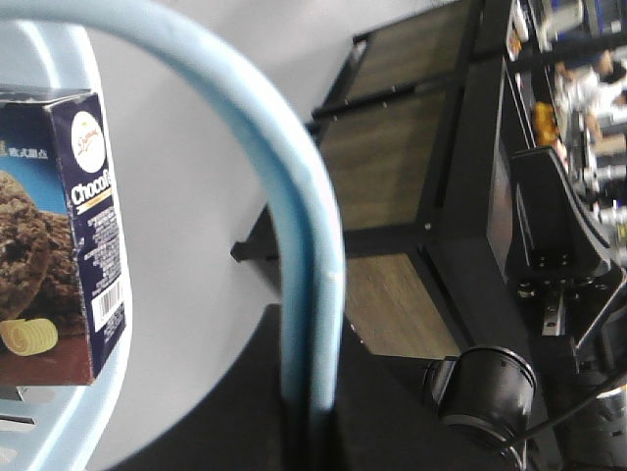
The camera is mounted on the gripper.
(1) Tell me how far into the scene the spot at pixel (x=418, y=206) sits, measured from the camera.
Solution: 124.1 cm.
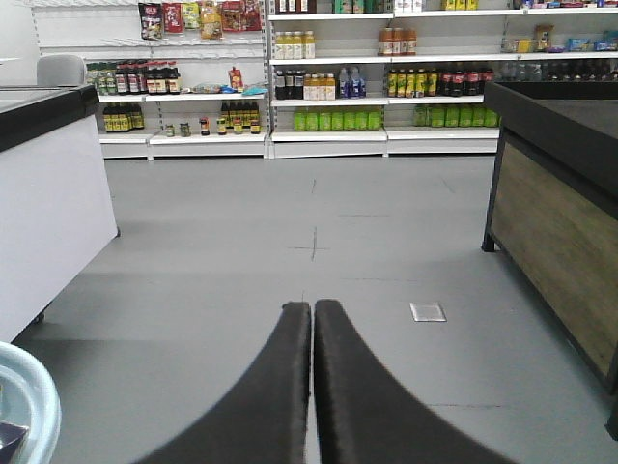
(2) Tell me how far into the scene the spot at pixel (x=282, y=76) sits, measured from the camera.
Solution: 372.2 cm.
